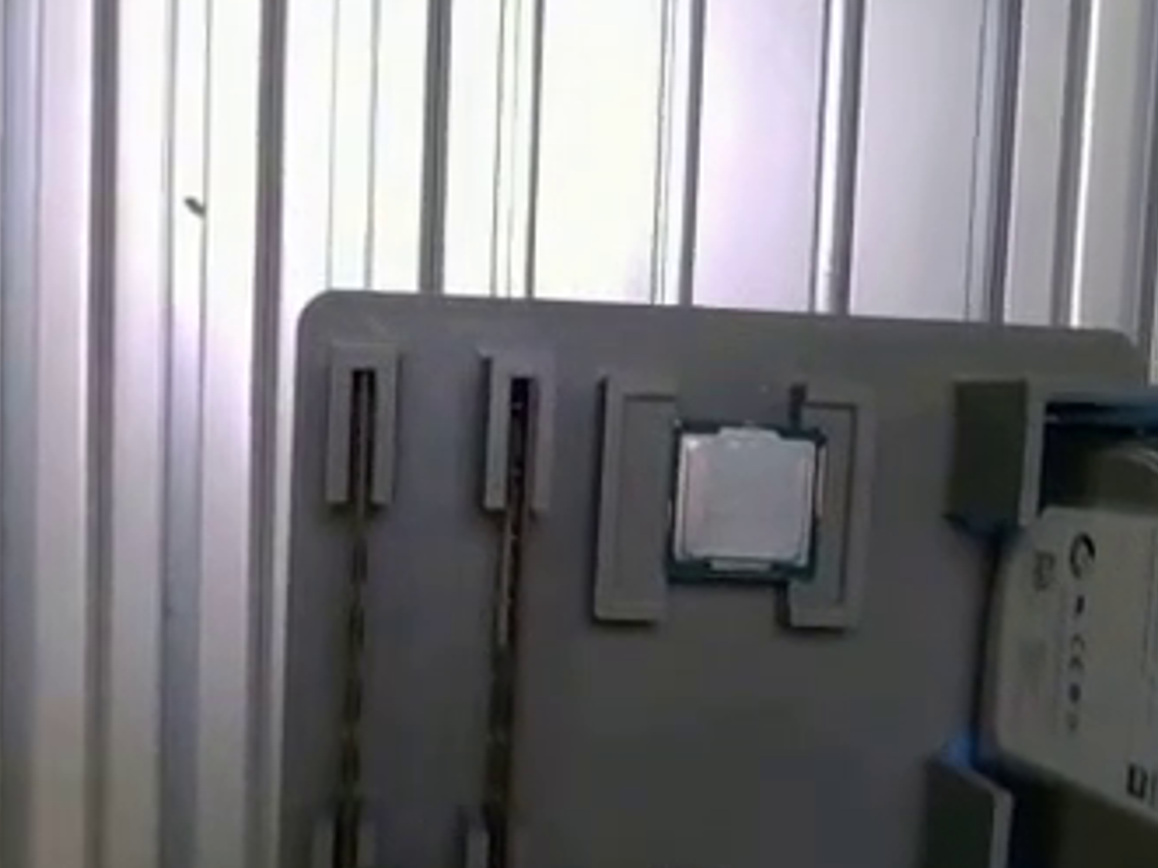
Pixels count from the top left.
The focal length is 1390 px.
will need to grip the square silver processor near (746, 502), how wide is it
0.033 metres

